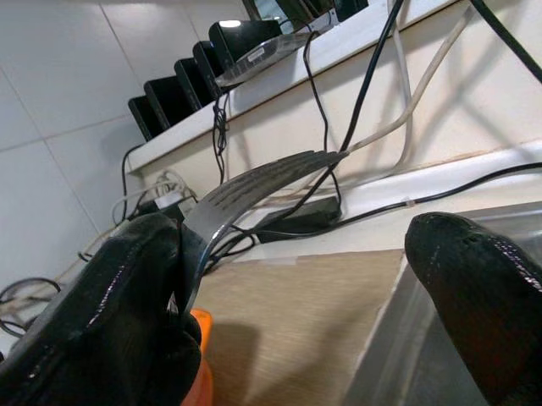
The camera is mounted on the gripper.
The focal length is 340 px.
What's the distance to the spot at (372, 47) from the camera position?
0.398 m
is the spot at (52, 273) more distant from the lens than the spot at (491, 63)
Yes
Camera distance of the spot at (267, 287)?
0.397 m
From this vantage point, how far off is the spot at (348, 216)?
0.481 m
